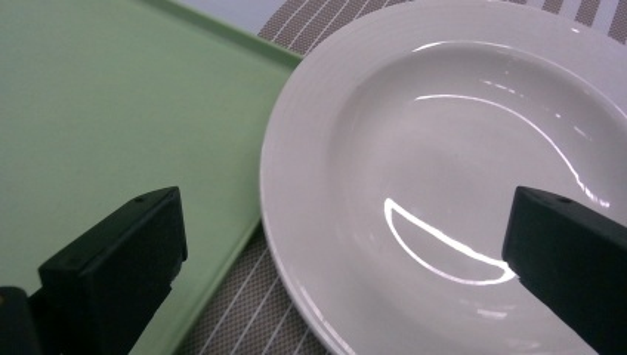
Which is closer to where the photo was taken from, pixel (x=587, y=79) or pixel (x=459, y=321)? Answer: The nearer one is pixel (x=459, y=321).
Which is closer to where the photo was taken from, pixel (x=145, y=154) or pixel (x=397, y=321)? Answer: The nearer one is pixel (x=397, y=321).
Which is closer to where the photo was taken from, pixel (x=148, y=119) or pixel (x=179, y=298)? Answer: The nearer one is pixel (x=179, y=298).
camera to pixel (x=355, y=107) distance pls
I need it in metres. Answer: Somewhere near 0.174 metres.
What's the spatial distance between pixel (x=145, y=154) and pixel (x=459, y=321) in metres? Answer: 0.186 metres
